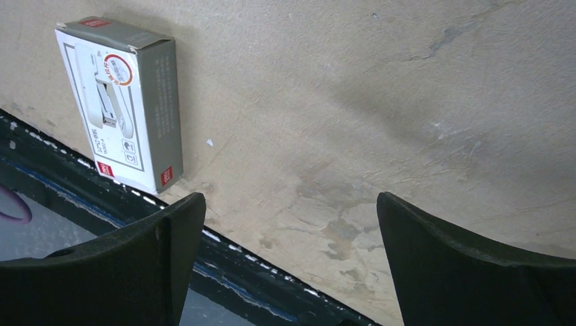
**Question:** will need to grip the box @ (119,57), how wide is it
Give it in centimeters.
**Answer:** About 6.4 centimeters.

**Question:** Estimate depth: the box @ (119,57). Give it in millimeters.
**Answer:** About 158 millimeters.

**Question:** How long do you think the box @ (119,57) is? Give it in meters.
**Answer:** About 0.117 meters.

